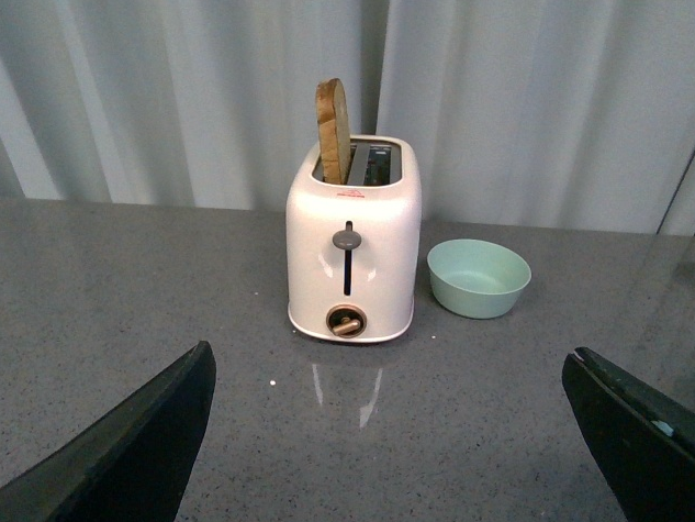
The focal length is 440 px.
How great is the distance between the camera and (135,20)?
0.601m

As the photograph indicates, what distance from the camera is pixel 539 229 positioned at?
0.717 metres

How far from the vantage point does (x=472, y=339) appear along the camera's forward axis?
1.540 ft

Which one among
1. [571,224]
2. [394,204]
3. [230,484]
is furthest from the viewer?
[571,224]

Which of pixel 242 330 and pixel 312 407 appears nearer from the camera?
pixel 312 407

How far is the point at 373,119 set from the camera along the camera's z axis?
0.639 m

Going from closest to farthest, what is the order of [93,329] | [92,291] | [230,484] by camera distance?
[230,484]
[93,329]
[92,291]

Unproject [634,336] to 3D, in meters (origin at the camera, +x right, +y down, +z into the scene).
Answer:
(0.318, 0.084, 0.482)

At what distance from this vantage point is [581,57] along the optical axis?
58.1cm

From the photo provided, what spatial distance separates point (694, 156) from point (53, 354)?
0.861m

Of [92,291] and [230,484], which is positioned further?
[92,291]

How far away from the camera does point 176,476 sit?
0.272 feet

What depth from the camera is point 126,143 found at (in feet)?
2.248

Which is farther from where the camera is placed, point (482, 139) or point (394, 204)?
point (482, 139)

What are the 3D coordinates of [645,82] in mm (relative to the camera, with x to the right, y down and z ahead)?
(401, -240, 589)

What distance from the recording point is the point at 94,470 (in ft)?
0.203

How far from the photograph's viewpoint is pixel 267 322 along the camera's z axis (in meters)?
0.484

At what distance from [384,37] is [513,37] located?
16.7 centimetres

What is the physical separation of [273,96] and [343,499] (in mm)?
546

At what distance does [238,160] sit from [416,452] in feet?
1.695

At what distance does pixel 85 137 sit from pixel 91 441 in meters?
0.775

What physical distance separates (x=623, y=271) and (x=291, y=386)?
19.13 inches

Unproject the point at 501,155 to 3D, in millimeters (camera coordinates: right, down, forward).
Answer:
(231, -159, 661)
